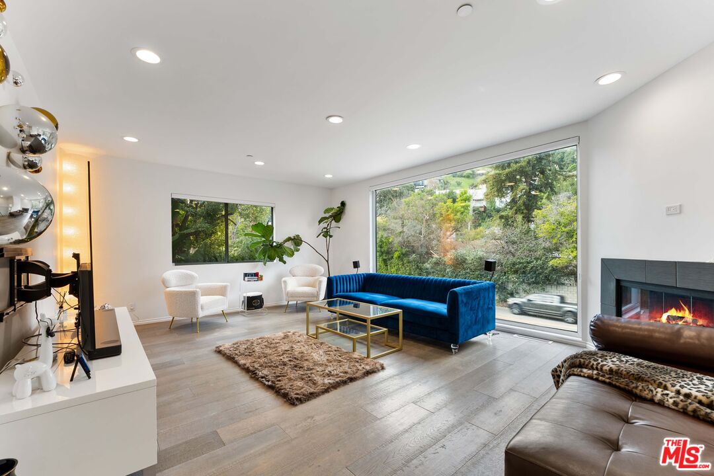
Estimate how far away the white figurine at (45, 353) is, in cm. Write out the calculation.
Edges: (44, 316), (44, 391)
True size ≈ 30.7 cm
Size in pixels = 391 − 316 = 75 px
Focal length ≈ 300 px
Depth = focal length × true size / size in pixels = 300 × 30.7 / 75 = 122.8 cm
